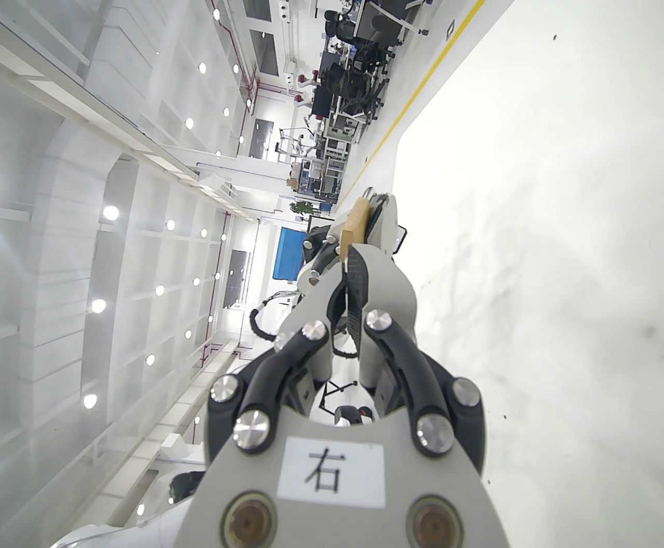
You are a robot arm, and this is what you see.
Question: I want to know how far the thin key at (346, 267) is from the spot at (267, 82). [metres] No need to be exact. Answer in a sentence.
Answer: The real-world distance between the thin key at (346, 267) and the spot at (267, 82) is approximately 7.8m.

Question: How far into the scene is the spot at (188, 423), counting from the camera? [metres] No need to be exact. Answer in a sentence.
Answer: Looking through the camera, the spot at (188, 423) is about 4.6m away.

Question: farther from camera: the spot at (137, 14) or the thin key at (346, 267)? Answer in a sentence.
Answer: Of the spot at (137, 14) and the thin key at (346, 267), the camera is farther from the spot at (137, 14).

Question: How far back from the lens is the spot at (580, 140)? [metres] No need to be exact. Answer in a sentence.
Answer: Looking through the camera, the spot at (580, 140) is about 0.2m away.

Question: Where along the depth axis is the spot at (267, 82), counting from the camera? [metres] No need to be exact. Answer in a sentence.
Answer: The camera's distance to the spot at (267, 82) comes out to 6.3m.

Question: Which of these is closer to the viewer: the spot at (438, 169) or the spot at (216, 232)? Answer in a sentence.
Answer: Checking the spot at (438, 169) against the spot at (216, 232), the one with less depth is the spot at (438, 169).

